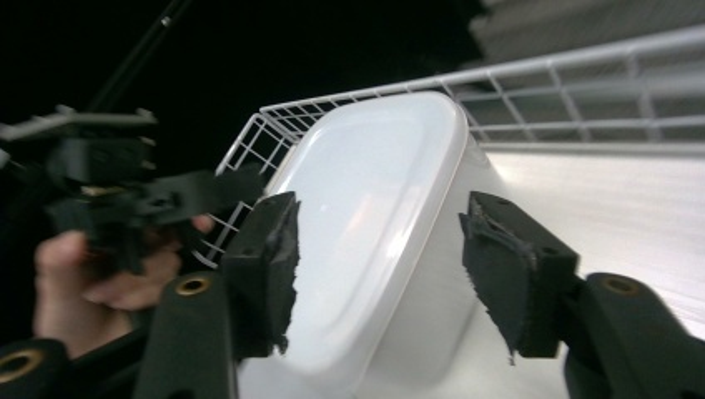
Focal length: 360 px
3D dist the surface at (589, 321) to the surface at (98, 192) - 0.277 meters
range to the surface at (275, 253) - 0.084 meters
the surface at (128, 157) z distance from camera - 0.260 meters
